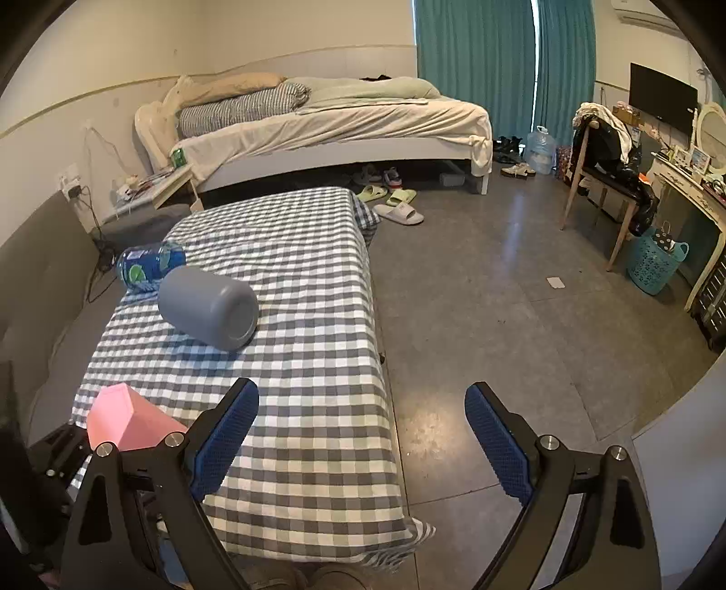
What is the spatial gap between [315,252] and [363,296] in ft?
0.353

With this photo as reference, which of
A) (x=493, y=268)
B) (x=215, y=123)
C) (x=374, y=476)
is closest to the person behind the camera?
(x=374, y=476)

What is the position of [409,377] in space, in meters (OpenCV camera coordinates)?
(0.138, 0.212, 0.792)

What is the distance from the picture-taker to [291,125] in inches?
51.01

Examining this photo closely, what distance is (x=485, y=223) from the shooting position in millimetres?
1382

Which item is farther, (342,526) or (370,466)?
(370,466)

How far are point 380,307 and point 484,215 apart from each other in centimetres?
94.4

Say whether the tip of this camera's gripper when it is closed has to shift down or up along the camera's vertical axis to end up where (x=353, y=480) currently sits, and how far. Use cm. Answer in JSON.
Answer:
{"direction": "down", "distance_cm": 8.8}

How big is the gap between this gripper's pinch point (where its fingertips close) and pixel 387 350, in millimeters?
746

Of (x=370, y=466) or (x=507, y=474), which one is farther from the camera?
(x=370, y=466)

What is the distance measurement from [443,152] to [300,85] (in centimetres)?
105.5

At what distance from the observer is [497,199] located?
1.603 meters

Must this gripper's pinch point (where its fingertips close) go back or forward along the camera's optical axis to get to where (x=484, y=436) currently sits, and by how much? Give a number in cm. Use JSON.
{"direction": "back", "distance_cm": 3.9}

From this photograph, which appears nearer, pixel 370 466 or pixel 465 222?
pixel 370 466

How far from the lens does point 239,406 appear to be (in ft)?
0.308

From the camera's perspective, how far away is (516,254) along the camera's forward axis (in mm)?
1175

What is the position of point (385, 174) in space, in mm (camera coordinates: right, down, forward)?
(151, -835, 1665)

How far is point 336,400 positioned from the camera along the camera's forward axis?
219mm

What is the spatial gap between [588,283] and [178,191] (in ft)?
7.101

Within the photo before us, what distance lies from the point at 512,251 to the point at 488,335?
0.572 m

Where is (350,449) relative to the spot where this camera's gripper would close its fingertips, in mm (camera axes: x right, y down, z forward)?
(-10, 71, 59)

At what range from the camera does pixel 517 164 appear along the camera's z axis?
217.7 centimetres

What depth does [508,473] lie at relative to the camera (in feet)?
0.223

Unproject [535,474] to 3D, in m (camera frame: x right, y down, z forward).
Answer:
(0.049, 0.048, 0.057)

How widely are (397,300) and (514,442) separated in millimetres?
947

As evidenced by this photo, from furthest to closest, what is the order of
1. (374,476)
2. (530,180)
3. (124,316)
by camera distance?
1. (530,180)
2. (124,316)
3. (374,476)

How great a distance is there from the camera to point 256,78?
4.153 ft
